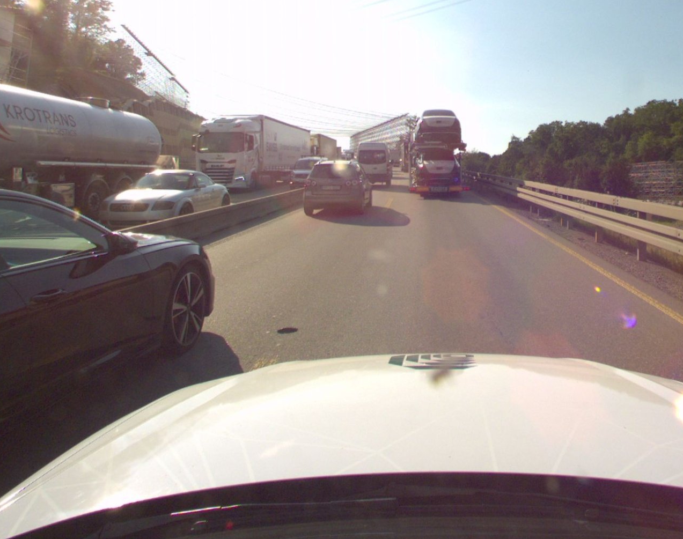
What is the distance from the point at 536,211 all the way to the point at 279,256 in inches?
401

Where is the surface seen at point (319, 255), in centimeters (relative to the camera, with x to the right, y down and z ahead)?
(-31, -25, 895)

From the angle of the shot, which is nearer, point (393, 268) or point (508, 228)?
point (393, 268)

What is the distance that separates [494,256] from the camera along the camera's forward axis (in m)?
8.15

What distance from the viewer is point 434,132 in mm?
20064

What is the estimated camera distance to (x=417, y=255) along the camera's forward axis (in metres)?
8.50

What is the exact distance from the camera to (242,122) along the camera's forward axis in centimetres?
2572

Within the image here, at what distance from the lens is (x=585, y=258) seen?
7714mm

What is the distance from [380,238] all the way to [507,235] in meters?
2.59

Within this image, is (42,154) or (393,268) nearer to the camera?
(393,268)

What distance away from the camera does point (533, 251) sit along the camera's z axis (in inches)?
335

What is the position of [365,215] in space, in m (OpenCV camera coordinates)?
(0.75, -1.48, 14.97)

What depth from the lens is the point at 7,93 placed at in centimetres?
1203

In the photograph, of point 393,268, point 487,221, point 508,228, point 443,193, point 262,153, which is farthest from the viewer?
point 262,153

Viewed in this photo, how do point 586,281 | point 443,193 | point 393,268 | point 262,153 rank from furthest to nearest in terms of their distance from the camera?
point 262,153 > point 443,193 > point 393,268 > point 586,281

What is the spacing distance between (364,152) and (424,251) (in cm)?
2103

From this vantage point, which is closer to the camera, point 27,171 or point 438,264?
point 438,264

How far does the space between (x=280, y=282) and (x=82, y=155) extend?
992 cm

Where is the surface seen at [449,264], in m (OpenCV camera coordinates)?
(1.63, -0.05, 7.68)

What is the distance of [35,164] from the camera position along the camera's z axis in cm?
1260

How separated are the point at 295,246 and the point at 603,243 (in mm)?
5786

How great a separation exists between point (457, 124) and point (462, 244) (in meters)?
12.1

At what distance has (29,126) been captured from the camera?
12.3 m
